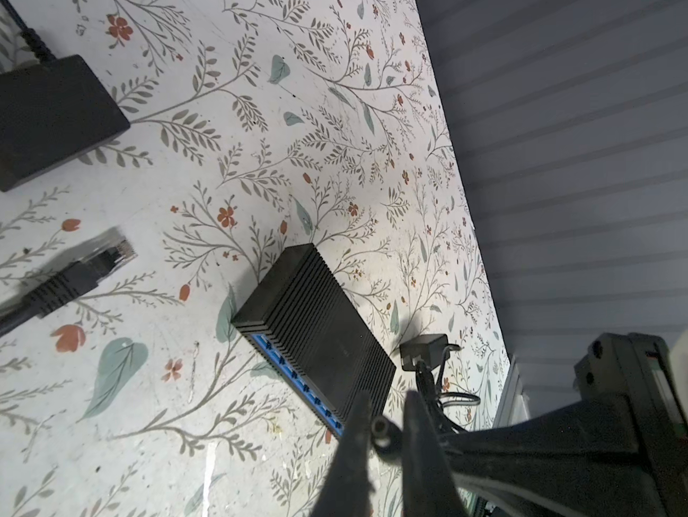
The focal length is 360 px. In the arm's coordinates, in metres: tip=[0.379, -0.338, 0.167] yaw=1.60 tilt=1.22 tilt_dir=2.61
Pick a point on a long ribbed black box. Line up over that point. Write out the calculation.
Long ribbed black box: at (299, 321)
Spot straight below the gripper: (122, 407)
Gap right in the image ≈ 0.080 m
Gap up in the image ≈ 0.046 m
Image right, in the arm's axes = (cos(yaw), sin(yaw)) = (cos(1.60), sin(1.60)) = (-0.029, 1.000)
Image up, in the arm's axes = (-sin(yaw), cos(yaw)) = (-1.000, -0.029)
Move = gap right × image right + gap up × image up = 0.080 × (-0.029, 1.000) + 0.046 × (-1.000, -0.029) = (-0.048, 0.079) m
Goal = tip + move = (0.379, -0.338) + (-0.048, 0.079) = (0.331, -0.259) m
Length of the move = √((-0.048)² + 0.079²) = 0.092 m
Lined up before the move (within 0.02 m)? 0.092 ≥ 0.02, so no
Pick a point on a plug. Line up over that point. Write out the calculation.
Plug: at (27, 118)
Spot straight below the gripper: (122, 407)
Gap right in the image ≈ -0.074 m
Gap up in the image ≈ 0.096 m
Image right, in the arm's axes = (cos(yaw), sin(yaw)) = (cos(1.60), sin(1.60)) = (-0.029, 1.000)
Image up, in the arm's axes = (-sin(yaw), cos(yaw)) = (-1.000, -0.029)
Move = gap right × image right + gap up × image up = -0.074 × (-0.029, 1.000) + 0.096 × (-1.000, -0.029) = (-0.094, -0.077) m
Goal = tip + move = (0.379, -0.338) + (-0.094, -0.077) = (0.285, -0.415) m
Length of the move = √((-0.094)² + (-0.077)²) = 0.122 m
Lined up before the move (within 0.02 m)? 0.122 ≥ 0.02, so no
